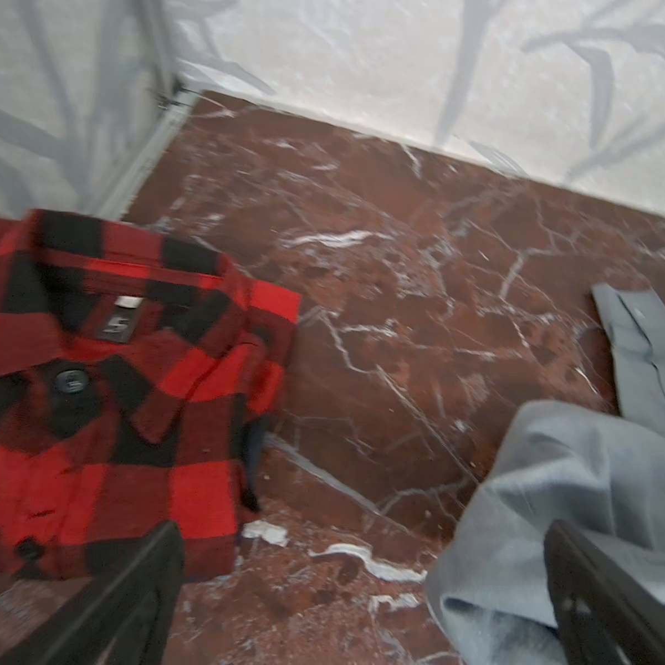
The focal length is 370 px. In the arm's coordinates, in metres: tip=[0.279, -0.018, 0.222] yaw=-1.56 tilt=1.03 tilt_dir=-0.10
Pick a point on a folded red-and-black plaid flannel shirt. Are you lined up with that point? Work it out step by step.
Folded red-and-black plaid flannel shirt: at (36, 402)
Going straight down, the gripper lands at: (311, 568)
Offset right in the image ≈ -0.163 m
Offset up in the image ≈ 0.074 m
Image right, in the arm's axes = (cos(yaw), sin(yaw)) = (cos(-1.56), sin(-1.56)) = (0.011, -1.000)
Image up, in the arm's axes = (-sin(yaw), cos(yaw)) = (1.000, 0.011)
Move = offset right × image right + offset up × image up = -0.163 × (0.011, -1.000) + 0.074 × (1.000, 0.011) = (0.072, 0.164) m
New position = tip + move = (0.279, -0.018) + (0.072, 0.164) = (0.351, 0.146) m
Length of the move = √(0.072² + 0.164²) = 0.179 m
Lined up (within 0.02 m)? 0.179 ≥ 0.02, so no
